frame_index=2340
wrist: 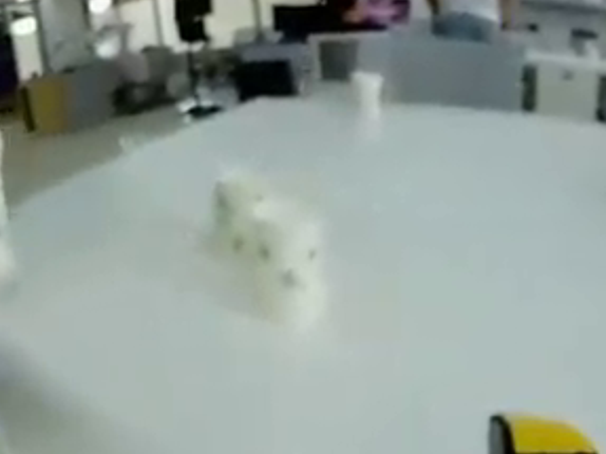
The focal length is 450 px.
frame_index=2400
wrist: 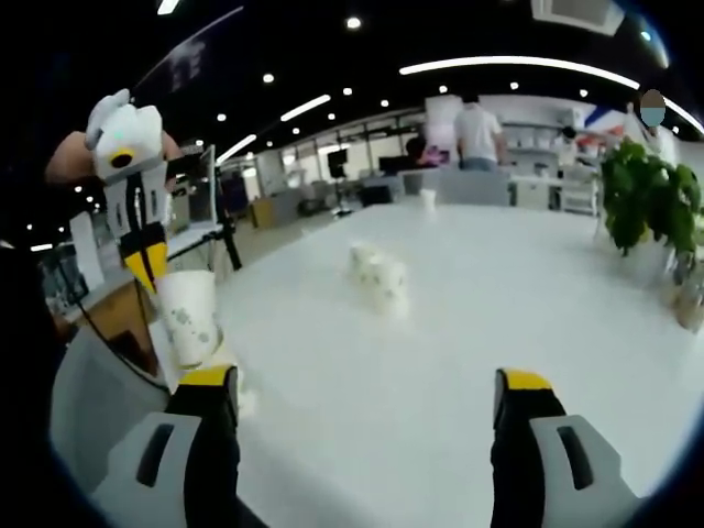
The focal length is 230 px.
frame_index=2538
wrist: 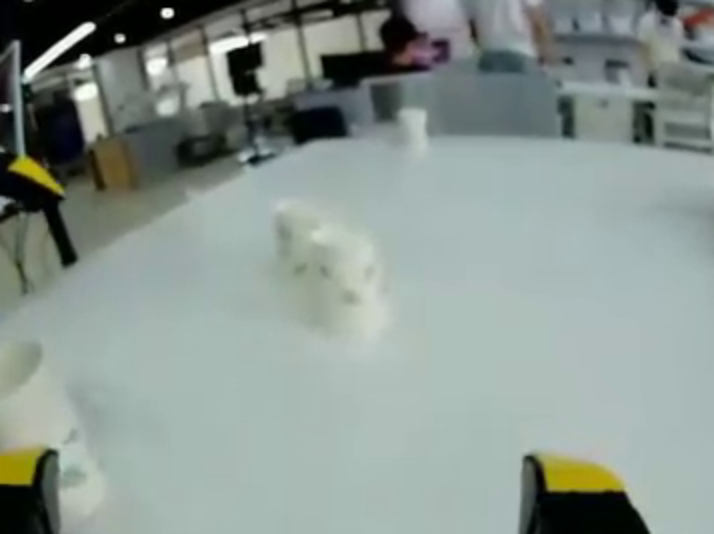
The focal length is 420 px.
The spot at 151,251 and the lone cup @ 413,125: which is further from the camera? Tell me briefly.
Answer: The lone cup @ 413,125 is more distant.
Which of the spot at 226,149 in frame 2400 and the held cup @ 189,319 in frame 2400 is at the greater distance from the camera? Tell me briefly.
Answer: The spot at 226,149 in frame 2400, I'd say.
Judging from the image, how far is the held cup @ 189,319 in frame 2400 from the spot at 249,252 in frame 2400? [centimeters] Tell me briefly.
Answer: Approximately 404.4 cm.
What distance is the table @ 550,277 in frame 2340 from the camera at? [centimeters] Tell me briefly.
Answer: It's roughly 37.0 cm from the lens.
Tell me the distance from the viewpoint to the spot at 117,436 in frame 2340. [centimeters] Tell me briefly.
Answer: Somewhere near 24.0 cm.
